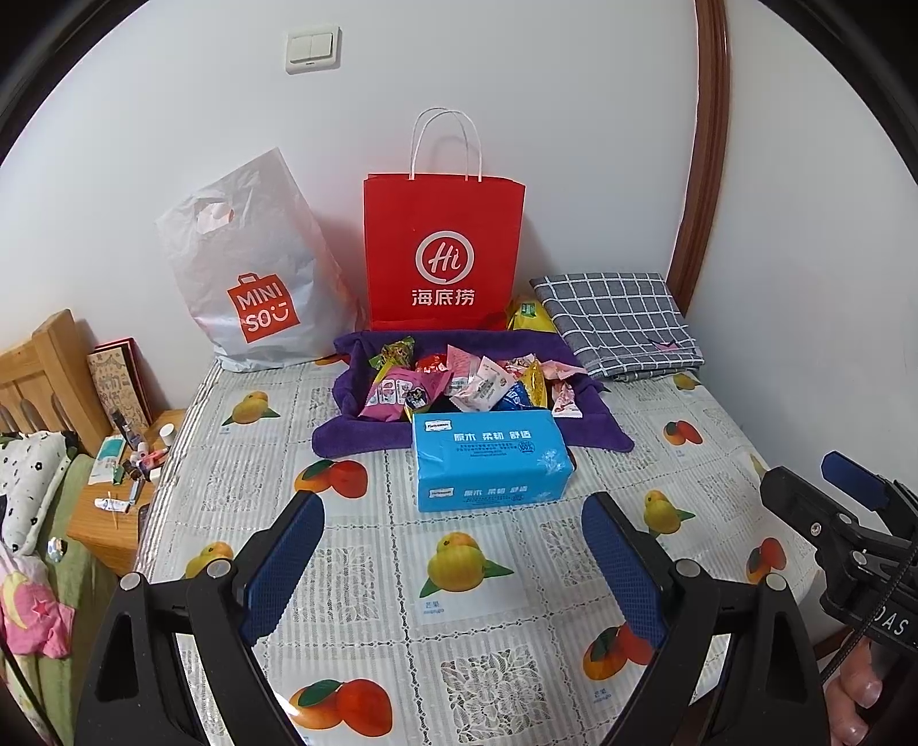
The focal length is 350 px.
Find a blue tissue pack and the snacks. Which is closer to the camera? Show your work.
Blue tissue pack: at (493, 468), depth ≈ 32.1 cm
Snacks: at (459, 382), depth ≈ 44.0 cm
Depths: 32.1 < 44.0
Answer: blue tissue pack
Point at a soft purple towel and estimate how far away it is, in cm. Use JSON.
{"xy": [591, 425], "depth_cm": 41.5}
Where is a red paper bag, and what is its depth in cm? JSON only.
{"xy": [444, 253], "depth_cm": 47.7}
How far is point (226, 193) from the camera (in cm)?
29.4
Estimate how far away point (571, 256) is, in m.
0.649
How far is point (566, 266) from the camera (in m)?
0.660
